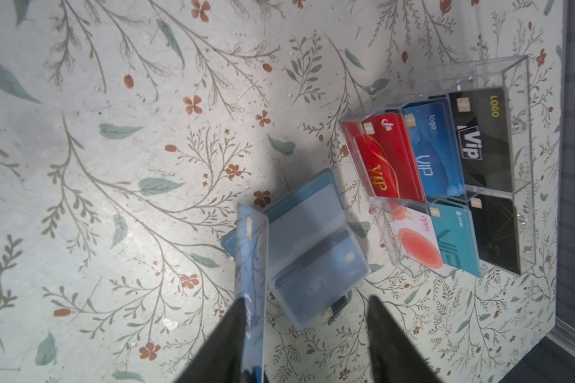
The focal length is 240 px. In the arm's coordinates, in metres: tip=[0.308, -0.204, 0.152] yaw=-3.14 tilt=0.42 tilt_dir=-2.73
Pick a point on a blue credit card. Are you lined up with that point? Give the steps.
Blue credit card: at (428, 117)
Going straight down, the gripper lands at: (243, 187)
Offset right in the image ≈ 0.138 m
Offset up in the image ≈ 0.059 m
Image right, in the arm's axes = (cos(yaw), sin(yaw)) = (cos(-3.14), sin(-3.14)) = (-1.000, -0.002)
Image up, in the arm's axes = (-sin(yaw), cos(yaw)) = (0.002, -1.000)
Move = offset right × image right + offset up × image up = 0.138 × (-1.000, -0.002) + 0.059 × (0.002, -1.000) = (-0.138, -0.059) m
Goal = tip + move = (0.308, -0.204) + (-0.138, -0.059) = (0.170, -0.263) m
Distance to move = √((-0.138)² + (-0.059)²) = 0.150 m
Lined up (within 0.02 m)? 0.150 ≥ 0.02, so no
